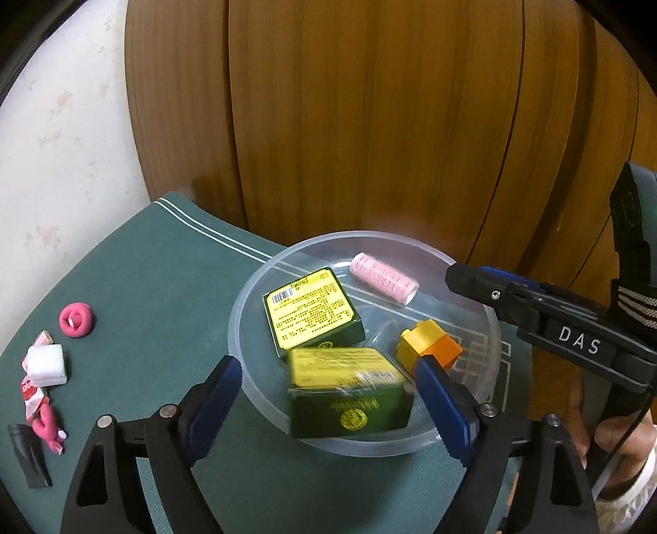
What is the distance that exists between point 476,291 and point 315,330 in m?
0.113

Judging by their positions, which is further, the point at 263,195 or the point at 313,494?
the point at 263,195

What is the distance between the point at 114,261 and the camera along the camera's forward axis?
10.99 inches

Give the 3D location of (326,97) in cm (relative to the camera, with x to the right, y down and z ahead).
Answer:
(-0.2, -19.5, 20.9)

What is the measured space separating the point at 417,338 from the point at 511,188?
177 millimetres

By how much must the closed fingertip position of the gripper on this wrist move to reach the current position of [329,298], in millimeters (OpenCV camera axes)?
(1, -25, 66)

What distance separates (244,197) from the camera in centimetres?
35.6

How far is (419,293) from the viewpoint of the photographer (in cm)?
25.9

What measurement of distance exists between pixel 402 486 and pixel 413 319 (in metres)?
0.154

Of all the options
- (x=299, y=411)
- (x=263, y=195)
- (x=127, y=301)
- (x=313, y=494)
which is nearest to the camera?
(x=299, y=411)

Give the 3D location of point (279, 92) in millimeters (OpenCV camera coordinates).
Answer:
(-56, -221, 222)

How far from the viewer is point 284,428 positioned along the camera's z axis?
13.2 cm

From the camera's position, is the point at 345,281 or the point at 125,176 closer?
the point at 345,281

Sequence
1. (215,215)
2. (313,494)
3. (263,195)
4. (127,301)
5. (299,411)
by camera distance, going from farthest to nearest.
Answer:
(215,215) > (263,195) > (127,301) > (313,494) > (299,411)

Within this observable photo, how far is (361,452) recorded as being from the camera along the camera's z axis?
0.389 ft

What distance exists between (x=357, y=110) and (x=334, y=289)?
0.179m

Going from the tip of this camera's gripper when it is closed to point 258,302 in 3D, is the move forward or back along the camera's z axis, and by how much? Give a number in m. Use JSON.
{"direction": "forward", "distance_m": 0.087}

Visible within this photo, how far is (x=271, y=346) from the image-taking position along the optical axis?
0.204 m

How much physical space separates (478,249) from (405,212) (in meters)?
0.095

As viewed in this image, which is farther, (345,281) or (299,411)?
(345,281)

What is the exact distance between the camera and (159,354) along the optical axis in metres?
0.203

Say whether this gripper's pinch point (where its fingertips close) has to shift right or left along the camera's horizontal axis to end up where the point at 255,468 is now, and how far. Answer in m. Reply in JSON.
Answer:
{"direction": "left", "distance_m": 0.053}

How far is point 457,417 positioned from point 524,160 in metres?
0.234

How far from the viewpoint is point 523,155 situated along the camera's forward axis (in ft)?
0.522

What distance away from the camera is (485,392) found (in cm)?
15.1

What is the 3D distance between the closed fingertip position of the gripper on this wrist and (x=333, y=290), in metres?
0.078

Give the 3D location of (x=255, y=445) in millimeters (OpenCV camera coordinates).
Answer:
(-54, 118, 155)
